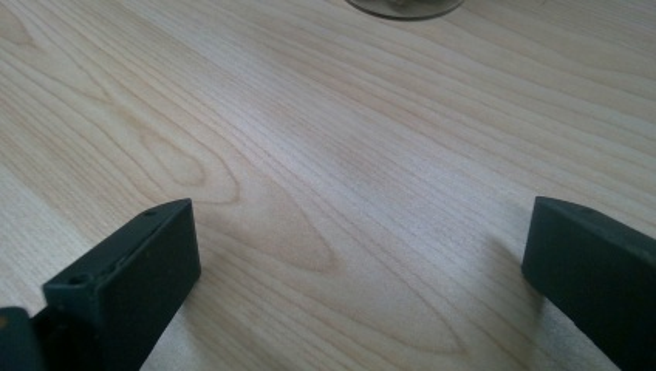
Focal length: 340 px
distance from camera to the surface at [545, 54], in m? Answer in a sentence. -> The camera is separated from the surface at [545, 54] by 0.165 m.
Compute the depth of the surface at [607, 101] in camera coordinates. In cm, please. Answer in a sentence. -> Measured from the camera, the surface at [607, 101] is 15.2 cm away.
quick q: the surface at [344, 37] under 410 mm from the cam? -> yes
